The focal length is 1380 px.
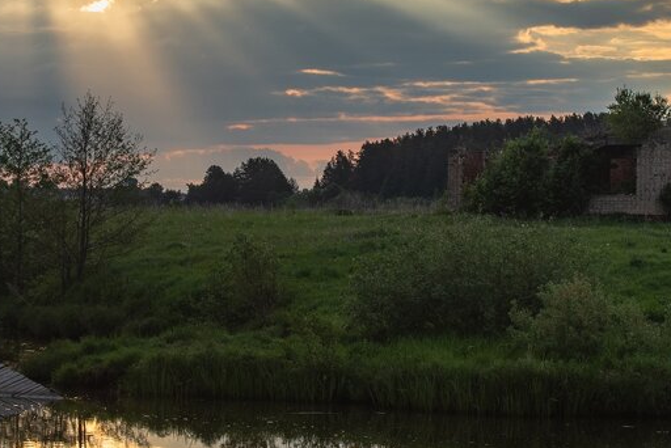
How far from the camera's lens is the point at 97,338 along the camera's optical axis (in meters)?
41.0

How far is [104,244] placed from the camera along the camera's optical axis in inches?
1970

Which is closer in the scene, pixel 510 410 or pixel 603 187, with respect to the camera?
pixel 510 410

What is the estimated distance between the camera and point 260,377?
34451 millimetres

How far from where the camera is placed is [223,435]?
2993 centimetres

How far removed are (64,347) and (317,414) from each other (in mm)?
10341

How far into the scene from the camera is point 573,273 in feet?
118

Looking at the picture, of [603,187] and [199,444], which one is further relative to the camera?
[603,187]

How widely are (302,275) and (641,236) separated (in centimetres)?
1260

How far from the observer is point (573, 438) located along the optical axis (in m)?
29.3

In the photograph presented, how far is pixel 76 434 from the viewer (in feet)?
98.9

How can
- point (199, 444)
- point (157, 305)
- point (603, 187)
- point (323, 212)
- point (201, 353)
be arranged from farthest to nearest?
1. point (323, 212)
2. point (603, 187)
3. point (157, 305)
4. point (201, 353)
5. point (199, 444)

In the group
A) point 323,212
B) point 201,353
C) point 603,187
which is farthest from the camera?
point 323,212

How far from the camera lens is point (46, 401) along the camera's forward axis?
34859 millimetres

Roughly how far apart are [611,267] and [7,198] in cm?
2357

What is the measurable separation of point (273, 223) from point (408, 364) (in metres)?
28.6

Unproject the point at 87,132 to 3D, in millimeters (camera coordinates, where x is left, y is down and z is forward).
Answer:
(9056, -3319, 50210)

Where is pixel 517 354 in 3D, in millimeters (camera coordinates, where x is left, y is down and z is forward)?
(-4343, 3119, 33370)

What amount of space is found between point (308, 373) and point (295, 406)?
108 centimetres

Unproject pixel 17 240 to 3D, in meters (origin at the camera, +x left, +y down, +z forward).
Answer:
(11.75, 0.61, 50.97)

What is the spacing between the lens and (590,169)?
205ft

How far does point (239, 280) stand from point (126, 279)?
8766 mm

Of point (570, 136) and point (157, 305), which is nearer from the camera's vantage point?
point (157, 305)
